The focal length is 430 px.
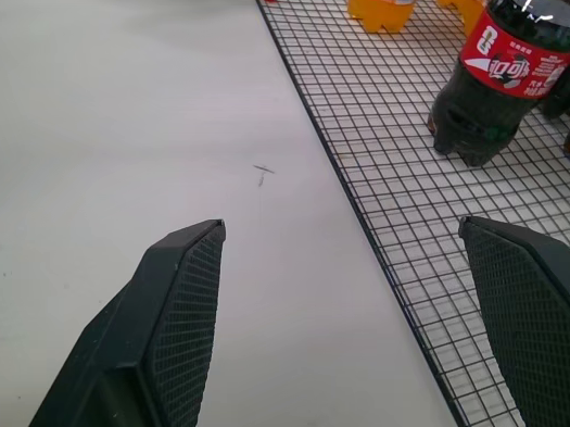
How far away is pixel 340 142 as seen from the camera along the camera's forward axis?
0.997 feet

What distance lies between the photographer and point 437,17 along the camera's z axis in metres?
0.444

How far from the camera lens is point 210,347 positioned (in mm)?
87

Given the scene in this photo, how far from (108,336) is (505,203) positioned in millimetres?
296

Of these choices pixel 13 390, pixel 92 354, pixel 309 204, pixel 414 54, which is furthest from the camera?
pixel 414 54

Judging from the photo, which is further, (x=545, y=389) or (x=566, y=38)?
(x=566, y=38)

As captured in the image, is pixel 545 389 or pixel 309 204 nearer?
pixel 545 389

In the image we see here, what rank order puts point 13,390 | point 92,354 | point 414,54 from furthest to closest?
1. point 414,54
2. point 13,390
3. point 92,354

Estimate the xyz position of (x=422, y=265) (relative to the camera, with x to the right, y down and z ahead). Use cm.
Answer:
(8.2, 3.1, 25.1)

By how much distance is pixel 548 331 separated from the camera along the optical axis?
67 mm

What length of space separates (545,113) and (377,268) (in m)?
0.236

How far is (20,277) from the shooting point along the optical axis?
8.10 inches

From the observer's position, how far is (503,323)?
0.267 ft

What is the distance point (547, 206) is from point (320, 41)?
0.231 meters

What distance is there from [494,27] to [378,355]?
19.7cm

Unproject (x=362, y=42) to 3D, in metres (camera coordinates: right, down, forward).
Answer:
(0.072, -0.158, 0.391)

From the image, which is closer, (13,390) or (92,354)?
(92,354)

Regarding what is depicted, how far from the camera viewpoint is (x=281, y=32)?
0.379 metres

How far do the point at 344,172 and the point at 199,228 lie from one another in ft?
0.663

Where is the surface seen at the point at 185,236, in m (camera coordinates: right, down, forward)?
(-0.020, 0.005, 0.089)

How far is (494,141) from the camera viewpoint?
29.0 centimetres

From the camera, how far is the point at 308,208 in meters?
0.263

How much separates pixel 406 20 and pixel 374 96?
0.119 meters
